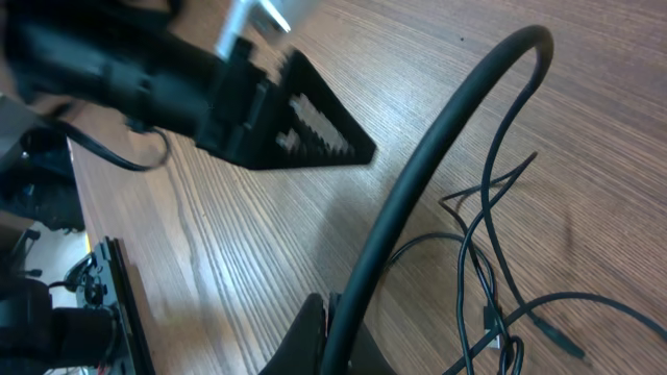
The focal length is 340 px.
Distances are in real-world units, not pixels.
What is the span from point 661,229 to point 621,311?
0.210ft

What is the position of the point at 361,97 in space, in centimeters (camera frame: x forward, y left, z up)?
(38.9, -3.6, 10.3)

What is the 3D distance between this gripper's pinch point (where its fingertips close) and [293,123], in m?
0.118

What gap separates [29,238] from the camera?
2042 millimetres

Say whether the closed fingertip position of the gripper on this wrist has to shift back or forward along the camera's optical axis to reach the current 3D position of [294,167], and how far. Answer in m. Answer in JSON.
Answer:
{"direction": "forward", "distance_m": 0.094}

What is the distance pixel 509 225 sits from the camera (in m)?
0.275

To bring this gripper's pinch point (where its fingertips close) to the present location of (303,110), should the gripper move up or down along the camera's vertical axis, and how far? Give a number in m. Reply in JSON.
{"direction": "up", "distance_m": 0.079}

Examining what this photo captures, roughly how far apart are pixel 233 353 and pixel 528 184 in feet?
1.056

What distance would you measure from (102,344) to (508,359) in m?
0.412

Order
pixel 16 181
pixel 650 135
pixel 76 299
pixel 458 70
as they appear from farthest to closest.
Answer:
1. pixel 16 181
2. pixel 76 299
3. pixel 458 70
4. pixel 650 135

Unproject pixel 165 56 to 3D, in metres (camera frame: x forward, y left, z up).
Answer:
(0.185, 0.091, 0.072)

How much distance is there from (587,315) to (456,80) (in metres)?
0.231

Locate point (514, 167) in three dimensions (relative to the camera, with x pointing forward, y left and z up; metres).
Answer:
(0.289, -0.158, 0.017)

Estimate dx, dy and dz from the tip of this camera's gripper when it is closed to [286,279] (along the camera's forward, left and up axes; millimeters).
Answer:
(253, 45, -61)

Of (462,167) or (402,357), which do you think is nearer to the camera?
(402,357)

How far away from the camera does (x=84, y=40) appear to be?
0.568 feet

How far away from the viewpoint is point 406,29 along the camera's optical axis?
39.6cm

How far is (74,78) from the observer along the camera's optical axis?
7.00 inches

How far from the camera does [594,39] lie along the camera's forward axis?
0.297 metres

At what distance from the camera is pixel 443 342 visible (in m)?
0.266

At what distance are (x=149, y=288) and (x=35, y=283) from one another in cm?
11.9

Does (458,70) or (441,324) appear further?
(458,70)

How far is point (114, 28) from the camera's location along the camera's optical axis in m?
0.179

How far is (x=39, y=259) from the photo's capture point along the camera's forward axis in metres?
1.930

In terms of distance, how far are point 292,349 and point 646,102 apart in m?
0.338

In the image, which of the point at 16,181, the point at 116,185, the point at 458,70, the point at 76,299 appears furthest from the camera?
the point at 16,181

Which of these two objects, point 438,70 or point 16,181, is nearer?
point 438,70
